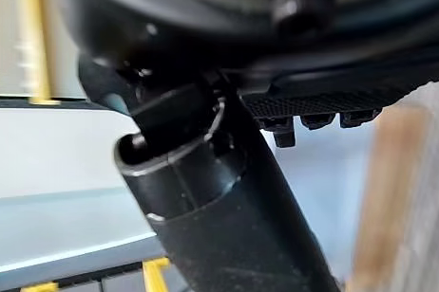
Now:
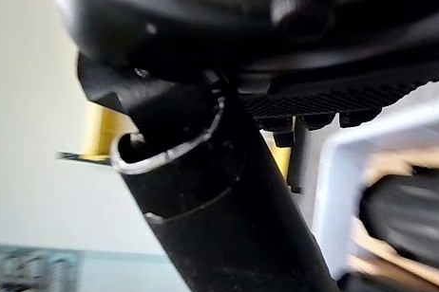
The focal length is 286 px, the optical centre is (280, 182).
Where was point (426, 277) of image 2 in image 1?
hidden
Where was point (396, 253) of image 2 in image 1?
hidden
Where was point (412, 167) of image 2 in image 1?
hidden
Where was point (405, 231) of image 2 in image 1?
hidden
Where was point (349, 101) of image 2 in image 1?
on the gripper
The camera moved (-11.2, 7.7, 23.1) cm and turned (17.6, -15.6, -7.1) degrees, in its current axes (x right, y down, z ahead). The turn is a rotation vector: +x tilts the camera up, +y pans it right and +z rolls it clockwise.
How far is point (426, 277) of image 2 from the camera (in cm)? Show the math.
Same point in image 1: hidden, so can't triangulate
Estimated depth ≈ 38.4 cm
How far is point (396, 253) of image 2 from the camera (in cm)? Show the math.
Same point in image 1: hidden, so can't triangulate
Estimated depth ≈ 43.6 cm
